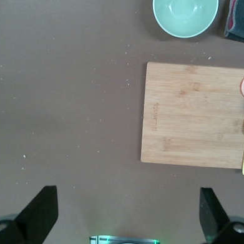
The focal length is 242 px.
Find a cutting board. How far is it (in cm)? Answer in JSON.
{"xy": [214, 115], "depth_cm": 54.0}
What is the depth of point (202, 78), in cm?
51.7
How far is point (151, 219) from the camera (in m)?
0.647
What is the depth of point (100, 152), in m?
0.591
